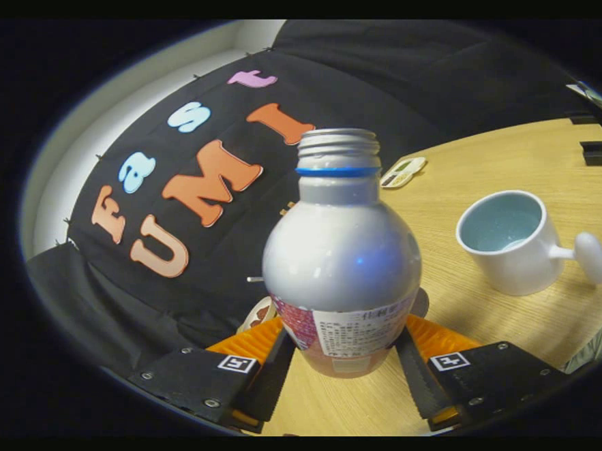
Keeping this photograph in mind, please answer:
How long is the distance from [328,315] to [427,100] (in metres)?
0.92

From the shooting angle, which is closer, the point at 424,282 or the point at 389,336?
the point at 389,336

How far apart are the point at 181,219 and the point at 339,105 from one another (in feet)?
2.40

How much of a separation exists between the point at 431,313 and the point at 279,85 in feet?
2.89

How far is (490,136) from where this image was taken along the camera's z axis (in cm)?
26.2

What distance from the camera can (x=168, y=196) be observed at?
0.72 m

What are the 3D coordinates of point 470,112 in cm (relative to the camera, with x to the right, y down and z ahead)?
(56.7, -48.1, 52.1)

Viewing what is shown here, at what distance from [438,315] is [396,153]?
28.12 inches

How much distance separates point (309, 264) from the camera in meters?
0.07

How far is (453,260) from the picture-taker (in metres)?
0.21

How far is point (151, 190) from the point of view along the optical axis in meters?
0.71

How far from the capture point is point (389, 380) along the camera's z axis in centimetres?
15.6

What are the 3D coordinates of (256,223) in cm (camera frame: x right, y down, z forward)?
(-15.4, -1.0, 76.4)

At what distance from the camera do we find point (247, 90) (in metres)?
0.67

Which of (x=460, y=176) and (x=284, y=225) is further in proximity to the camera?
(x=460, y=176)

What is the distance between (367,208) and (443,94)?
0.86m

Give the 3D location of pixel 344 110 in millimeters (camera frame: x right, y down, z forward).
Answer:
(137, -479, 692)

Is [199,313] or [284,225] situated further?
[199,313]

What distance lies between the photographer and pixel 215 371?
0.06 metres

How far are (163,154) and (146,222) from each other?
0.30 m

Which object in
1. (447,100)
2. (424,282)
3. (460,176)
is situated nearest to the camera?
(424,282)

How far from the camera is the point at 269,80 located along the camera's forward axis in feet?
2.18

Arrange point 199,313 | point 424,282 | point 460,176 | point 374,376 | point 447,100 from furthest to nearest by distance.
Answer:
1. point 199,313
2. point 447,100
3. point 460,176
4. point 424,282
5. point 374,376
